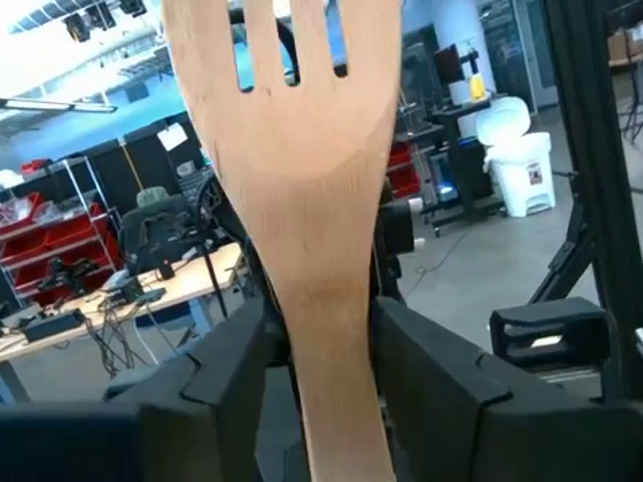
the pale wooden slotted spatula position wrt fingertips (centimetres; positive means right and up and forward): -1, +4, +0
